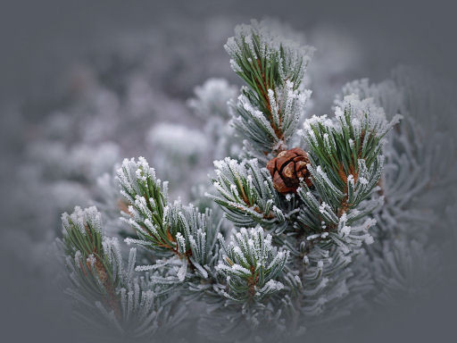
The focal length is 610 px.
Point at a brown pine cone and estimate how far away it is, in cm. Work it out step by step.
Location: (289, 170)
Opposite edges: (279, 192), (300, 148)
Apparent size = sqrt((300 - 279)^2 + (192 - 148)^2) = 49 px
True size: about 3.6 cm
Depth = focal length * true size / apparent size = 610 * 3.6 / 49 = 44.8 cm
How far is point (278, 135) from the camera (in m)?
0.481
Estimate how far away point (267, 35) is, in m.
0.460
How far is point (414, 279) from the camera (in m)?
0.528
